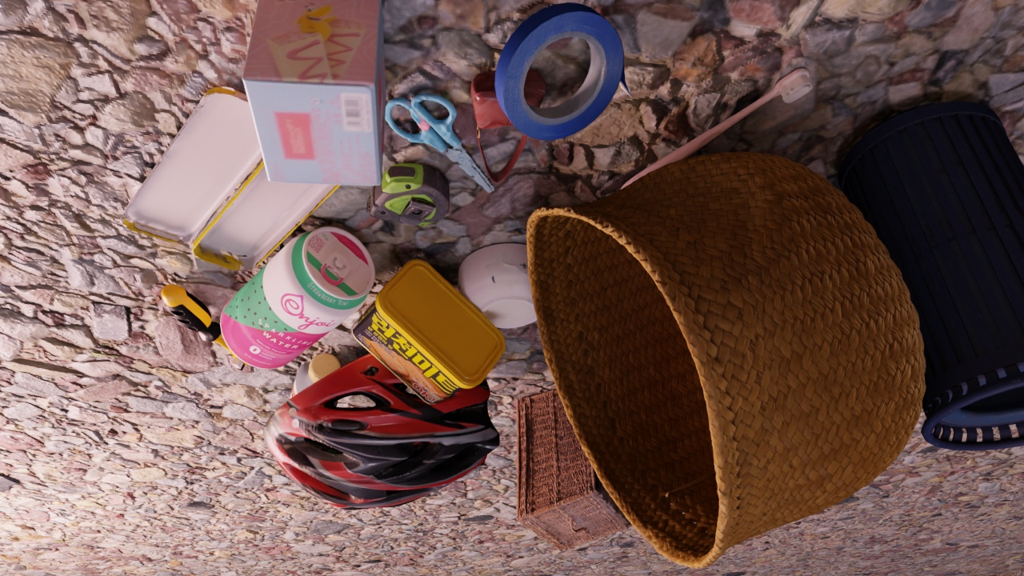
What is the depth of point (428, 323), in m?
0.712
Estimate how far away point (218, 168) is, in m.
0.616
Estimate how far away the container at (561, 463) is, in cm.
99.5
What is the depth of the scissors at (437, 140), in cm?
60.3
